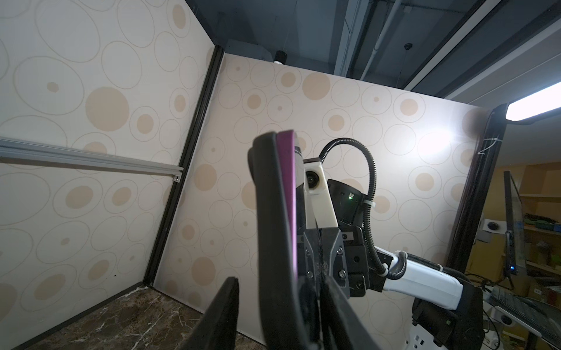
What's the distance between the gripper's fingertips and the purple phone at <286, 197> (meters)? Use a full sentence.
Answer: The straight-line distance between the gripper tips and the purple phone at <286, 197> is 0.047 meters.
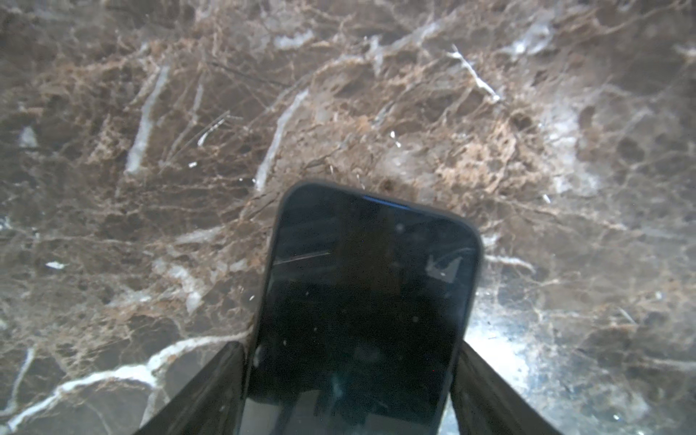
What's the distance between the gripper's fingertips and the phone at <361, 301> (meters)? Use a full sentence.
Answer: The straight-line distance between the gripper tips and the phone at <361, 301> is 0.024 meters.
